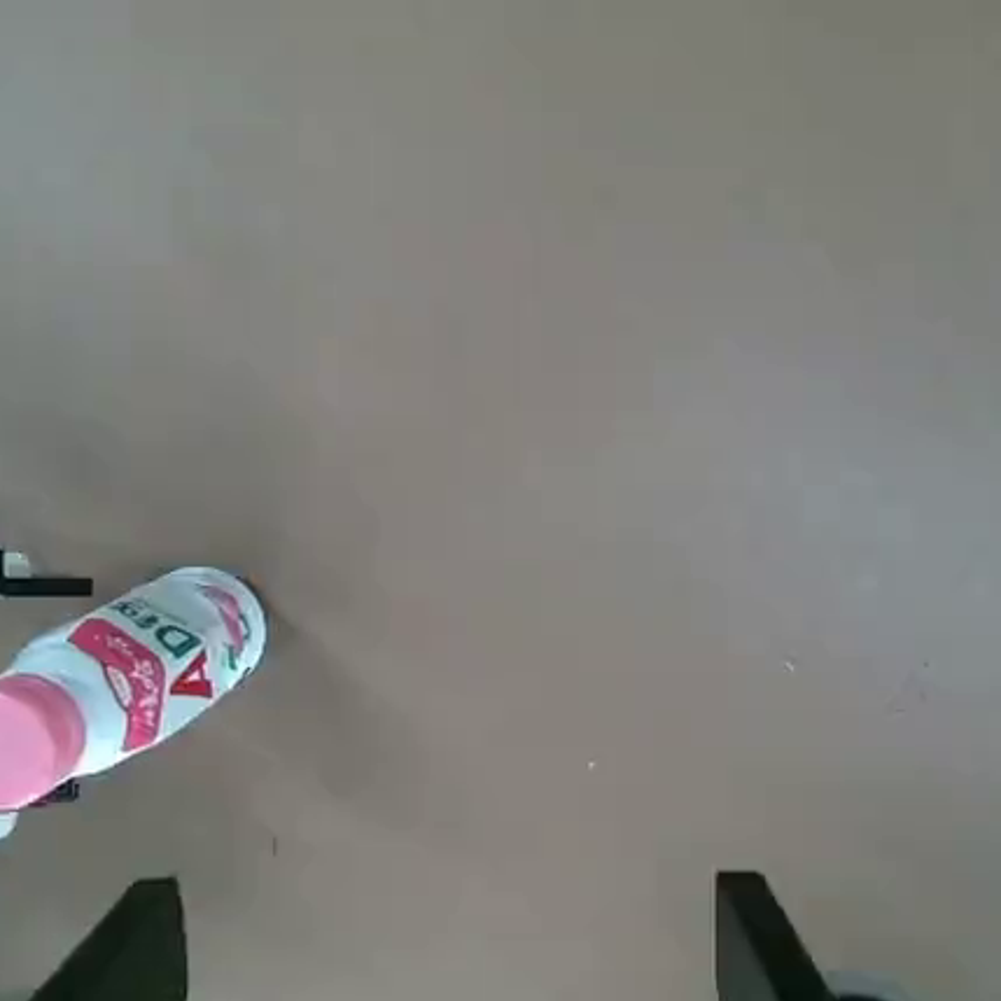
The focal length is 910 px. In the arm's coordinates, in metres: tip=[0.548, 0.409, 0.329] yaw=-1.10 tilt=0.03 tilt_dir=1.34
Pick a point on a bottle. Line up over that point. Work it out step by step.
Bottle: at (143, 661)
Spot straight below the gripper: (506, 610)
Offset right in the image ~ -0.128 m
Offset up in the image ~ 0.004 m
Image right, in the arm's axes = (cos(yaw), sin(yaw)) = (cos(-1.10), sin(-1.10)) = (0.454, -0.891)
Image up, in the arm's axes = (-sin(yaw), cos(yaw)) = (0.891, 0.454)
Move = offset right * image right + offset up * image up = -0.128 * (0.454, -0.891) + 0.004 * (0.891, 0.454) = (-0.055, 0.116) m
New position = tip + move = (0.548, 0.409) + (-0.055, 0.116) = (0.493, 0.525) m
Distance to move = sqrt((-0.055)**2 + 0.116**2) = 0.128 m
Already lined up (within 0.02 m)? 0.128 >= 0.02, so no
